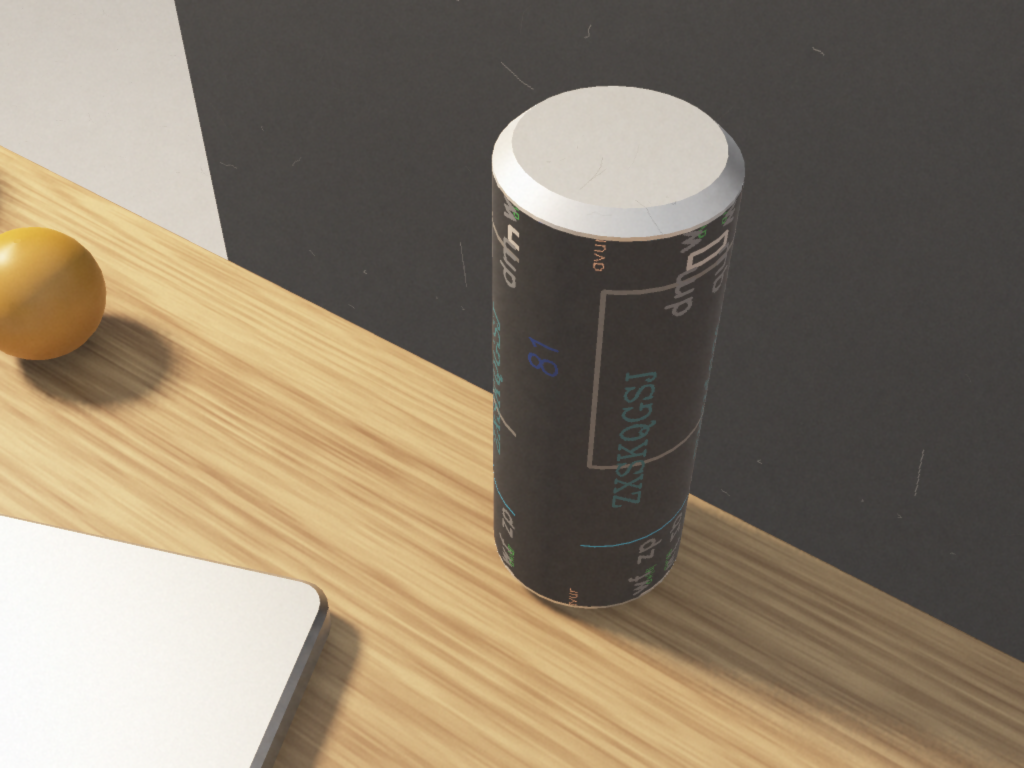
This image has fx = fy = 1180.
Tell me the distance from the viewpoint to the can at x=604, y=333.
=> 9.8 inches
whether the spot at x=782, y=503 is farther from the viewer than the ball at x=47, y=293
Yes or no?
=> yes
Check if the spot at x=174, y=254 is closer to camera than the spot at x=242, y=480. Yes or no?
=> no
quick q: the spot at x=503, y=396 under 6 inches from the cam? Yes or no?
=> no
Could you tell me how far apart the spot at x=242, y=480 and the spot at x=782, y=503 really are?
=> 22.0 inches
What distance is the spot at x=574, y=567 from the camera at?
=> 12.1 inches
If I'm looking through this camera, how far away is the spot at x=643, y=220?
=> 9.1 inches
